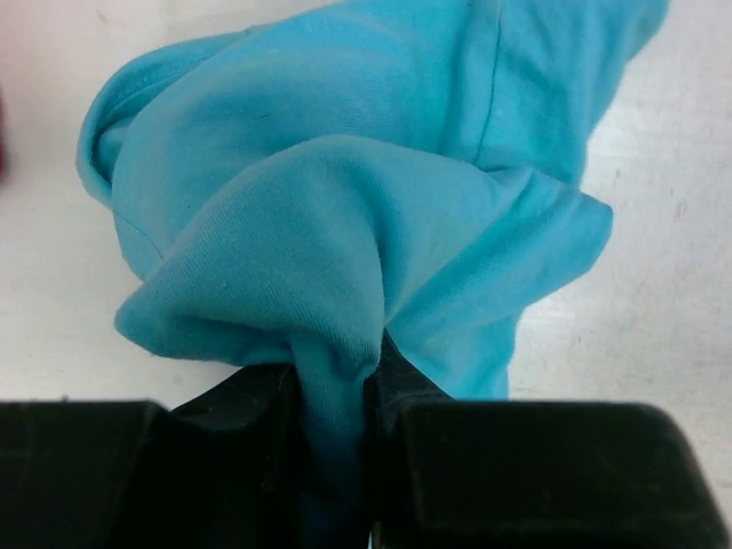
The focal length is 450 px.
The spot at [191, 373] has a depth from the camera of 23.8 centimeters.
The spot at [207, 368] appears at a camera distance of 23.6 centimeters.
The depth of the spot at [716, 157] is 19.0 centimeters.
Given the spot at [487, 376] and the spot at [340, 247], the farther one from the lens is the spot at [487, 376].
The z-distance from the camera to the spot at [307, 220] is 10.1 centimeters.
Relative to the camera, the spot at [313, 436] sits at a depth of 9.0 centimeters.
